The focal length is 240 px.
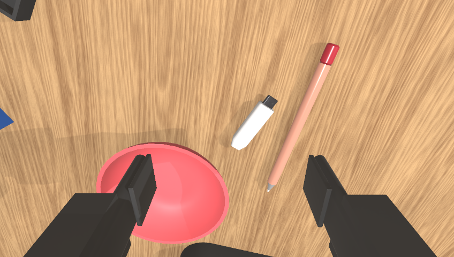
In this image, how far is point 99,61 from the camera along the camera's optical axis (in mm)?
158

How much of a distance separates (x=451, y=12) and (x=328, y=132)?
0.321 ft

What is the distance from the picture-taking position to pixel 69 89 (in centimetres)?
16.7

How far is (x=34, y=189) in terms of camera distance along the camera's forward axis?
0.692ft

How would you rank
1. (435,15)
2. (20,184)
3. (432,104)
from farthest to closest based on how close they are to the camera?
(20,184), (432,104), (435,15)

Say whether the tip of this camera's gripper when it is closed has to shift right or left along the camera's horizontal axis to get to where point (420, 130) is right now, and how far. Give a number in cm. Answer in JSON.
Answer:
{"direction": "right", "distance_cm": 14.2}

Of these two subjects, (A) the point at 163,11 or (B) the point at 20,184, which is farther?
(B) the point at 20,184

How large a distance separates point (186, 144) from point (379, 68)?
145 mm

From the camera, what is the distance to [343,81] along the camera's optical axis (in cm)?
16.1

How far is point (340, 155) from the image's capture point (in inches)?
7.41

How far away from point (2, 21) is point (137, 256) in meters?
0.231

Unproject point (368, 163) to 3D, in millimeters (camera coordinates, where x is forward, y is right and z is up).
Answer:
(191, 114, -28)

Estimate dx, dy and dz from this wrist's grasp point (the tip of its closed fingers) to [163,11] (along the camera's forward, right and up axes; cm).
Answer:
(1.1, -4.0, 9.4)

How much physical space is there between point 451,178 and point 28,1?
325 millimetres

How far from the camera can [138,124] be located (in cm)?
17.9

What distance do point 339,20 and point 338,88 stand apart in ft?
0.143

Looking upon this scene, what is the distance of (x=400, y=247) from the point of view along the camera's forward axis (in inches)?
2.90

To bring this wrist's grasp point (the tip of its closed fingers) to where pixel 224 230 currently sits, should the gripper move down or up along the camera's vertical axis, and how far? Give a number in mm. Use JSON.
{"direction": "down", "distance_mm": 75}

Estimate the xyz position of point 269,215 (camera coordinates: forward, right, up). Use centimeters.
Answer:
(22.0, 3.9, -8.0)

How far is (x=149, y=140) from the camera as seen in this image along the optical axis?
185 millimetres

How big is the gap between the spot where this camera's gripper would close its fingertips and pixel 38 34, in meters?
0.148

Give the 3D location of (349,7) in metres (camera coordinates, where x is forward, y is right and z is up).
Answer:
(0.140, 0.072, 0.071)

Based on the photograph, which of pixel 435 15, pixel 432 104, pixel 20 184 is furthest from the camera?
pixel 20 184

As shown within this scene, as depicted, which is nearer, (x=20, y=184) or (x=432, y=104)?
(x=432, y=104)

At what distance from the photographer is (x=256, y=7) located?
141 mm

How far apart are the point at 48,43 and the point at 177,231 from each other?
0.168 m
